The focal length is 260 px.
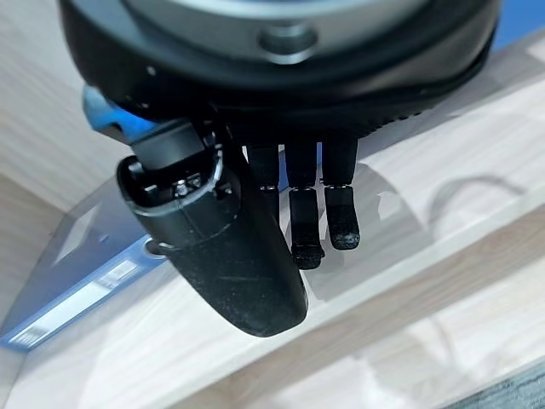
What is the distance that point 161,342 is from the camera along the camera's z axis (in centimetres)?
20.3

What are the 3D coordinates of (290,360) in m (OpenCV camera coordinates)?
(0.037, 0.269, 0.471)

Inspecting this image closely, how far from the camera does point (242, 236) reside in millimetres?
66

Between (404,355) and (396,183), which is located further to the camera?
(404,355)

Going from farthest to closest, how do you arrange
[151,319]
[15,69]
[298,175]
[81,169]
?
[81,169] > [15,69] > [151,319] > [298,175]

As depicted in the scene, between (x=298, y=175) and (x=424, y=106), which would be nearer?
(x=424, y=106)

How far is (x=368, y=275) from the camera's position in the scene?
0.467 feet

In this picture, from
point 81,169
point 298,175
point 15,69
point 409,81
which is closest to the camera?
point 409,81

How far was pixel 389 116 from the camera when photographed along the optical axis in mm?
66

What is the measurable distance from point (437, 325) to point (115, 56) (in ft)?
1.563

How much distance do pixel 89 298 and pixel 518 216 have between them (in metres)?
0.342

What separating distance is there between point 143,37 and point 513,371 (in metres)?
0.478

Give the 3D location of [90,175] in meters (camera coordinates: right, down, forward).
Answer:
(-0.291, -0.060, 0.424)

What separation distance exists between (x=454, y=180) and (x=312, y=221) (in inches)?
3.32

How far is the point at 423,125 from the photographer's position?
0.177m

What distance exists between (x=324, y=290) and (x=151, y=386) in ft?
0.473

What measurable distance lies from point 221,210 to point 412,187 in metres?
0.138

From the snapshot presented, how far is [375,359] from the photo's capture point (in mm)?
402

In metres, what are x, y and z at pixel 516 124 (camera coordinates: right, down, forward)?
(0.135, -0.048, 0.142)

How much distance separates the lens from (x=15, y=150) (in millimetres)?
389

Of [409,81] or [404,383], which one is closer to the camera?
[409,81]

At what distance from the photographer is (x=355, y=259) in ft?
0.496

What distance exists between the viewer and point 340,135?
0.082 m
